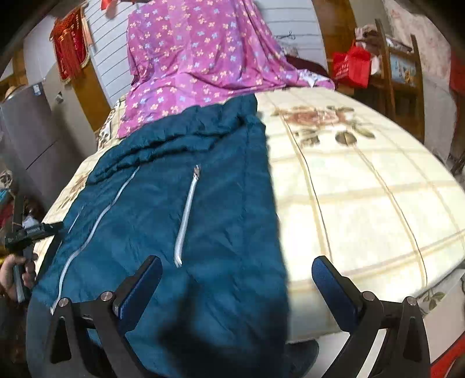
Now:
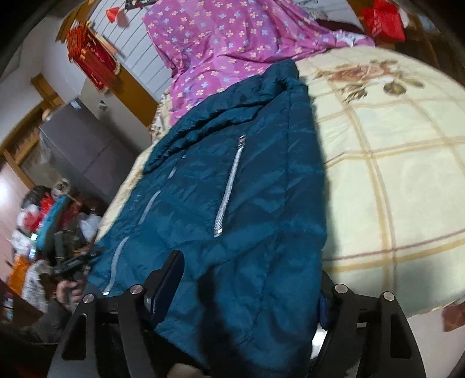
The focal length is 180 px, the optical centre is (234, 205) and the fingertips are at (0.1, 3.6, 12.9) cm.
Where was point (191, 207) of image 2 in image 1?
[147, 232]
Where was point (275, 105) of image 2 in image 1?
[232, 140]
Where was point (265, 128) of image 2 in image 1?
[222, 164]
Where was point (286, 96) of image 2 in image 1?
[244, 134]
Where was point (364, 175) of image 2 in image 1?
[309, 218]
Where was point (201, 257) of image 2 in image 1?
[164, 284]
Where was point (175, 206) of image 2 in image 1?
[130, 229]
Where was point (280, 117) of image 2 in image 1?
[237, 154]
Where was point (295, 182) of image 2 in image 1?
[252, 223]
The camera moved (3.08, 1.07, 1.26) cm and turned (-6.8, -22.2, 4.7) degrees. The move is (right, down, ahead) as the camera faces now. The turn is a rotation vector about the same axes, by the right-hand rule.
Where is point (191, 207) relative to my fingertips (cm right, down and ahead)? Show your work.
In image 1: (147, 232)
Lens distortion: too large to triangulate
Estimated depth ≈ 21.1 cm
Right of the camera = (x - centre x) × depth / focal length = (191 - 234) × 21.1 / 180 = -5.0 cm
Down from the camera = (y - centre y) × depth / focal length = (207 - 205) × 21.1 / 180 = 0.2 cm
From the fingertips = (right, down, depth) - fingertips = (-5.0, 0.2, 21.1) - (0.1, 3.6, 12.9) = (-5.1, -3.4, 8.2) cm
Between the fingers? no
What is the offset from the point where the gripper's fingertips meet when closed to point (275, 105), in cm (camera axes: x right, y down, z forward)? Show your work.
In image 1: (232, 140)
Lens distortion: too large to triangulate
Estimated depth ≈ 25.3 cm
Right of the camera ≈ 6.6 cm
Down from the camera ≈ -16.4 cm
From the fingertips = (right, down, depth) - fingertips = (6.6, -16.4, 25.3) - (0.1, 3.6, 12.9) = (6.5, -20.0, 12.4) cm
Between the fingers? no
